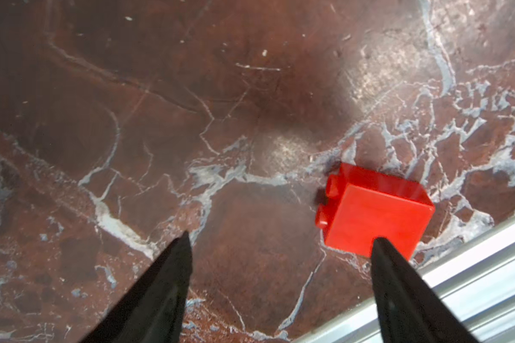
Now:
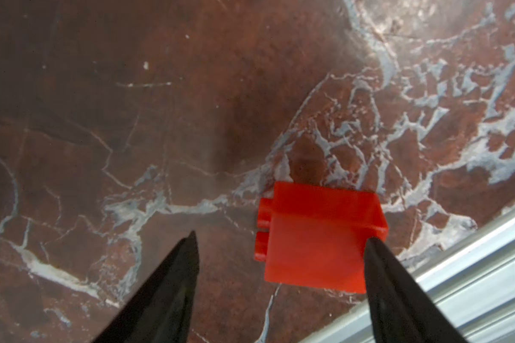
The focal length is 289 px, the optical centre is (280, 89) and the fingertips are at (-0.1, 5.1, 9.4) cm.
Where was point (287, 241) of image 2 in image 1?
[352, 211]
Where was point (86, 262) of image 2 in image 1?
[154, 220]
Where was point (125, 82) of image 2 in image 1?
[243, 64]
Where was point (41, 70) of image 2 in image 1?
[179, 43]
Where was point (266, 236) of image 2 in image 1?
[335, 204]
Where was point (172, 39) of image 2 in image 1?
[291, 36]
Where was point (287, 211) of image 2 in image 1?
[356, 184]
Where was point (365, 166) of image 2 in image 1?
[415, 159]
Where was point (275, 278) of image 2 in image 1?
[335, 244]
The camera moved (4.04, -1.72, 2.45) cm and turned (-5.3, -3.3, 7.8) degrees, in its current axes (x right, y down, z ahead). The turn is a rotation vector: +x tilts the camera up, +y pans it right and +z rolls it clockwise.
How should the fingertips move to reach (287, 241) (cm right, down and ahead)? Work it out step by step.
Match in image 1: (352, 211)
Lens distortion: small
With the camera's turn undone = (352, 211) rotated by (5.3, 3.3, -7.8) degrees = (381, 171)
Shift in x = 381 − 287 = 94 px
Pixels from centre = 381 − 280 = 101 px
Depth = (focal length × move right − pixels from centre × move ahead) ÷ shift = (289 × 4.04 − 101 × 2.45) ÷ 94 = (1167.56 − 247.45) ÷ 94 = 920.11 ÷ 94 = 9.8 cm
Right of the camera ≈ 0.2 cm
Down from the camera ≈ 4.8 cm
Offset = (right, down, depth) − fingertips = (0.2, 4.8, 9.8) − (-0.1, 5.1, 9.4) = (0.3, -0.3, 0.4) cm
Between the fingers? yes
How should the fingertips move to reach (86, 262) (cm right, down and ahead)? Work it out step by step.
Match in image 1: (154, 220)
Lens distortion: small
With the camera's turn undone = (154, 220) rotated by (5.3, 3.3, -7.8) degrees = (194, 200)
Shift in x = 194 − 86 = 108 px
Pixels from centre = 194 − 280 = -86 px
Depth = (focal length × move right − pixels from centre × move ahead) ÷ shift = (289 × 4.04 − (-86) × 2.45) ÷ 108 = (1167.56 − (-210.7)) ÷ 108 = 1378.26 ÷ 108 = 12.8 cm
Right of the camera ≈ -8.6 cm
Down from the camera ≈ 7.2 cm
Offset = (right, down, depth) − fingertips = (-8.6, 7.2, 12.8) − (-0.1, 5.1, 9.4) = (-8.5, 2.1, 3.4) cm
Between the fingers? no
